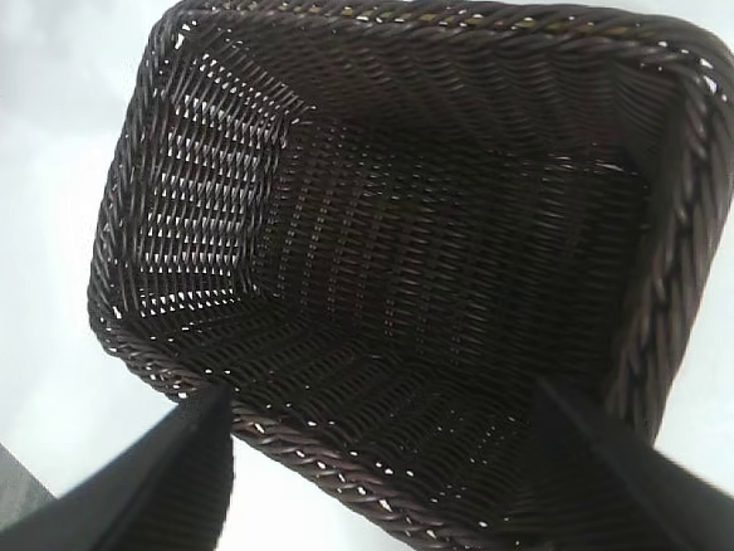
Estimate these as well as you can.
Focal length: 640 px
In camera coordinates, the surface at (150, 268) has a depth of 0.368 m.
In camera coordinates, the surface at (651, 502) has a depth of 0.078 m.
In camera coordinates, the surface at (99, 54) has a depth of 0.552 m.
